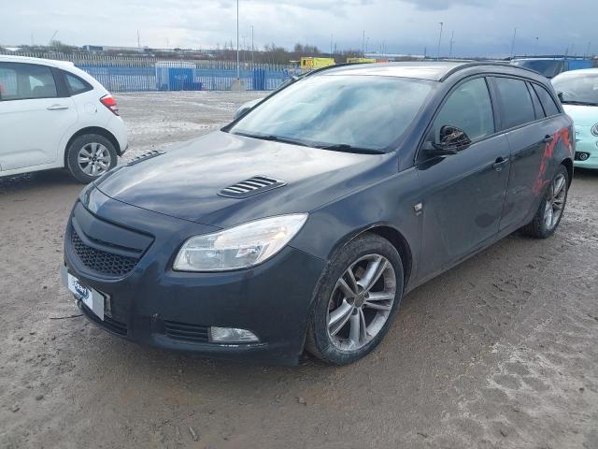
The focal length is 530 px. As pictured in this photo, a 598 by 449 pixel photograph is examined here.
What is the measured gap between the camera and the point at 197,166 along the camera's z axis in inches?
131

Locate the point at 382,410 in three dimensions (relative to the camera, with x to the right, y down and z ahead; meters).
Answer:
(0.43, 0.95, 2.70)

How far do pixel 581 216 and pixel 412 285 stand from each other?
3806 mm

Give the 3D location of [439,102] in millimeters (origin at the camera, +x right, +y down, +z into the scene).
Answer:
(952, -825, 3588)

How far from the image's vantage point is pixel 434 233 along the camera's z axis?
11.2 ft

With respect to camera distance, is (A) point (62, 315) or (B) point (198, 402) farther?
(A) point (62, 315)

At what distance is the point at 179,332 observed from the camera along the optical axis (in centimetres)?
264

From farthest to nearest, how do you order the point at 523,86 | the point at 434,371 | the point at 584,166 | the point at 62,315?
the point at 584,166 → the point at 523,86 → the point at 62,315 → the point at 434,371

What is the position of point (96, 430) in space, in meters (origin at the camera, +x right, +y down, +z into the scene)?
(-0.97, 0.98, 2.53)

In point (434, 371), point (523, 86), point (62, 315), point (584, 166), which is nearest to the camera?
point (434, 371)

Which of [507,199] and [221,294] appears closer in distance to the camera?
[221,294]

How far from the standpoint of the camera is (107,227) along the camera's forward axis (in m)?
2.81

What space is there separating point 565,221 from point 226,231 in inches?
190

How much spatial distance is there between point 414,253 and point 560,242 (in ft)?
8.93

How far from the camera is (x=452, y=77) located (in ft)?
12.5

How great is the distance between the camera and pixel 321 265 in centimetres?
267

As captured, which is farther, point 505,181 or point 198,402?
point 505,181

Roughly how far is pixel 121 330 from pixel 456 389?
182 cm

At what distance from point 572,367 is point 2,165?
630 centimetres

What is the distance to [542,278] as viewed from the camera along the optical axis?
439 cm

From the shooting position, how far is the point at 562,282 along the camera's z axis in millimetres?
4320

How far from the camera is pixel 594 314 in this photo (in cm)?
377

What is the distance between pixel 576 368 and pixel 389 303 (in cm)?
114
